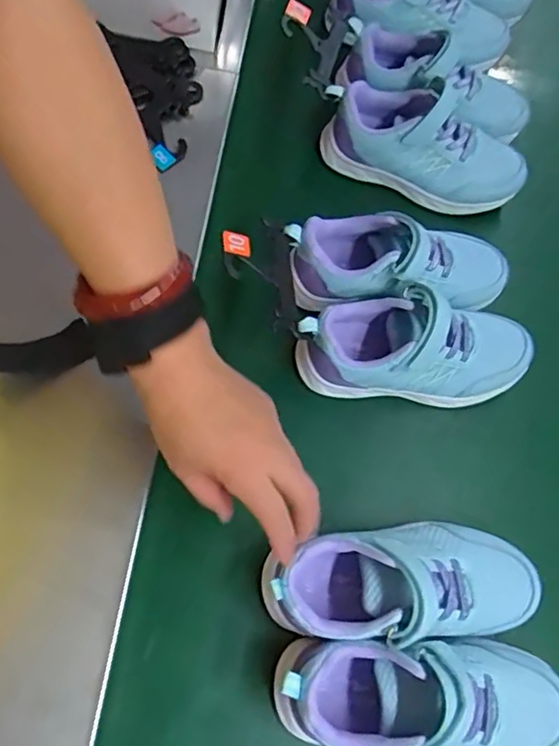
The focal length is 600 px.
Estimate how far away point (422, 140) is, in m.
0.52
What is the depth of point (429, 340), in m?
0.44
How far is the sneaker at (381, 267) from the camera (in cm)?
50.4
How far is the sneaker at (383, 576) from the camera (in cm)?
41.1
